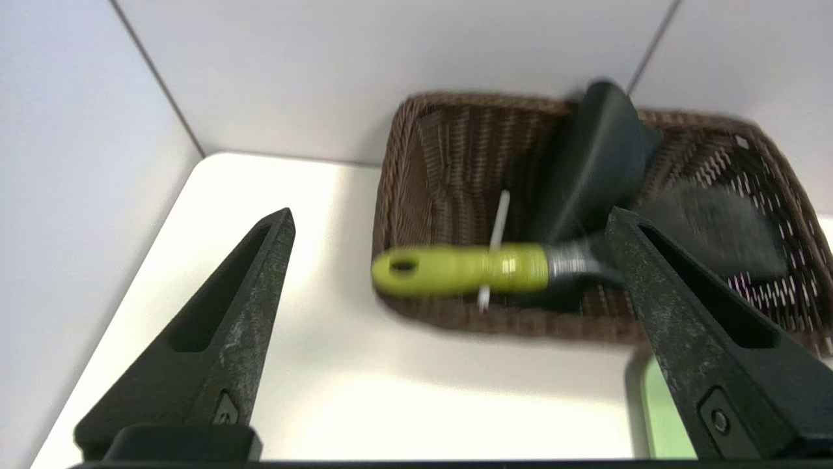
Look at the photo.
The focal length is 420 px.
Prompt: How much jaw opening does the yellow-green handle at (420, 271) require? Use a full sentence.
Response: To grasp the yellow-green handle at (420, 271), the gripper must open about 2.8 cm.

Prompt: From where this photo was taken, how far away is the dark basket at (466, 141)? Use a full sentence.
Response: The camera's distance to the dark basket at (466, 141) comes out to 36.8 cm.

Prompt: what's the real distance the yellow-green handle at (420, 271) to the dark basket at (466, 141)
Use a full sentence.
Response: A straight line from the yellow-green handle at (420, 271) to the dark basket at (466, 141) would be 16.7 cm long.

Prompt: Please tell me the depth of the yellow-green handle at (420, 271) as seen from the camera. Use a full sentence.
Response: Looking through the camera, the yellow-green handle at (420, 271) is about 24.3 cm away.

